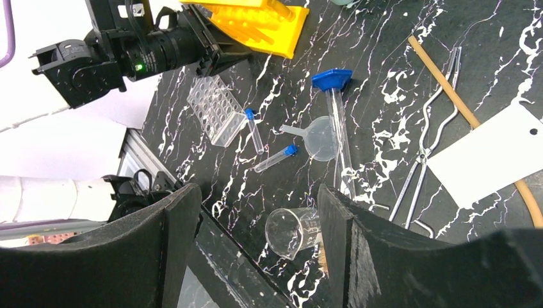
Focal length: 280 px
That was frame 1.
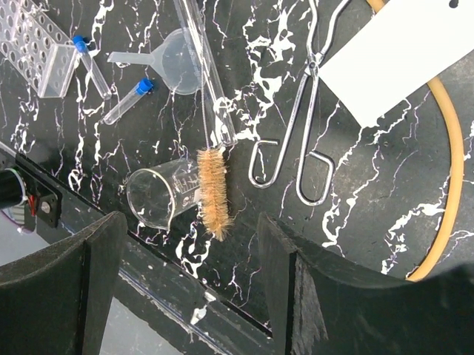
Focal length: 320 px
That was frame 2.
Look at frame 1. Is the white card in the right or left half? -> right
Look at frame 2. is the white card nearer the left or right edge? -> right
